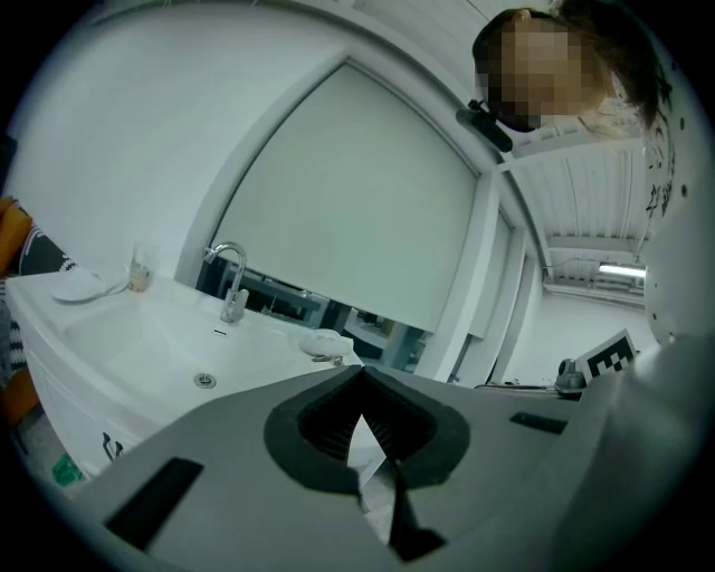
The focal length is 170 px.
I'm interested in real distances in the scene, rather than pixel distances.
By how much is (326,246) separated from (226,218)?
0.502 m

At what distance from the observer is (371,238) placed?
0.932 m

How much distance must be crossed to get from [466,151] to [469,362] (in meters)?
2.318

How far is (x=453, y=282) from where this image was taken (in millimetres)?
1288

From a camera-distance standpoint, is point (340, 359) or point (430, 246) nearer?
point (340, 359)

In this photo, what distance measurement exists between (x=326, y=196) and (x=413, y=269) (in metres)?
0.707

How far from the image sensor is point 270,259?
0.735 meters

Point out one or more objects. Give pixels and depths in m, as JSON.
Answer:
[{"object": "faucet", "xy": [232, 306], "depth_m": 0.450}]

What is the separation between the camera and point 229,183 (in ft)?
1.839

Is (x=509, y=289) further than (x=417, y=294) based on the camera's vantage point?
Yes

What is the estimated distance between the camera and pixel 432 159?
1059 millimetres

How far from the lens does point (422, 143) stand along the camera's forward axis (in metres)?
1.005

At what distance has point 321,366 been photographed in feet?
1.696

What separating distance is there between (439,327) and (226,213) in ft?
5.149

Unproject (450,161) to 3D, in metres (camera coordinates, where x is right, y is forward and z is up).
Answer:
(0.801, 1.145, 1.040)

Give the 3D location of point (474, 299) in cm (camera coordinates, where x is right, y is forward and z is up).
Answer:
(94.8, 119.8, -14.3)

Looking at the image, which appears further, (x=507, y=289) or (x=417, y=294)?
(x=507, y=289)

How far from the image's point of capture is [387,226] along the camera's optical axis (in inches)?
37.95
